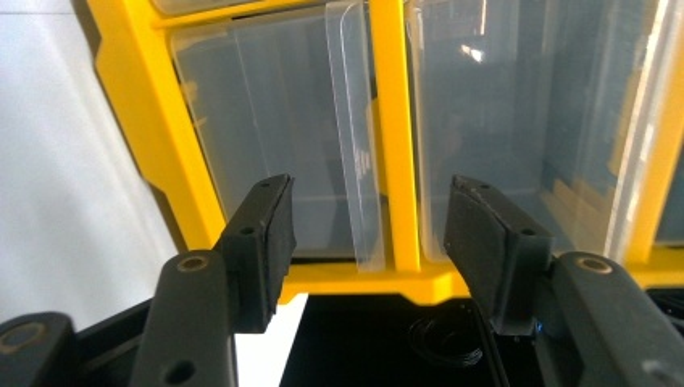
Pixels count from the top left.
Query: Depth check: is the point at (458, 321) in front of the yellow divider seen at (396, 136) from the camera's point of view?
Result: Nope.
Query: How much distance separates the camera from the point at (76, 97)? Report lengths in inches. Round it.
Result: Approximately 5in.
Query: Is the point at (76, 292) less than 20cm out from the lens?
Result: Yep.
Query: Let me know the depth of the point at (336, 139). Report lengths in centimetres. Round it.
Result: Approximately 15cm.
